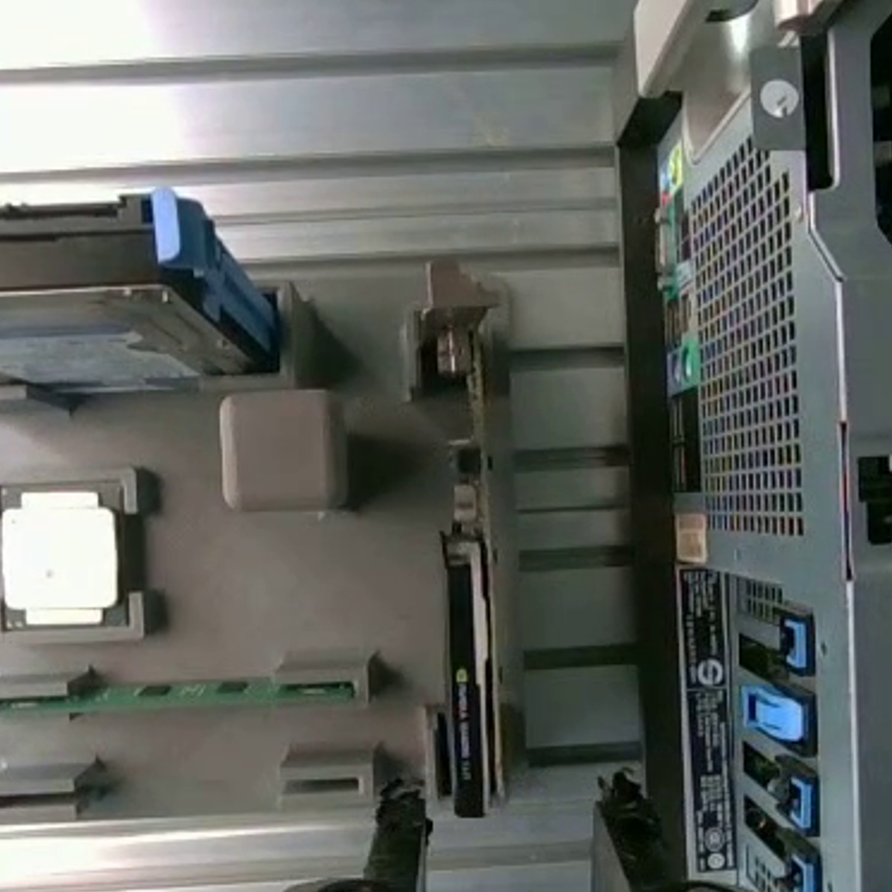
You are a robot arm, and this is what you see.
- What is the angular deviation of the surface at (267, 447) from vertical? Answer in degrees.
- approx. 89°
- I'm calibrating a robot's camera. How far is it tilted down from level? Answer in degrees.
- approx. 86°
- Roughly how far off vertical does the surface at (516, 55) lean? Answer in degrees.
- approx. 90°
